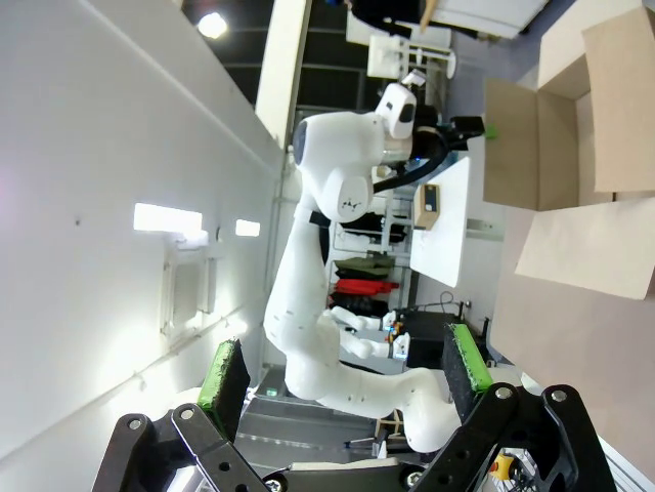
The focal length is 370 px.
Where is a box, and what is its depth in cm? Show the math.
Pixel: (426, 197)
Edges: (426, 183), (426, 229)
Apparent size = 229 - 183 = 46 px
True size ~ 24.9 cm
Depth = focal length * true size / apparent size = 370 * 24.9 / 46 = 200.3 cm
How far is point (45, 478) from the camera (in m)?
1.22
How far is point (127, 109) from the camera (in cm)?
185.1
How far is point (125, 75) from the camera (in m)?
1.75
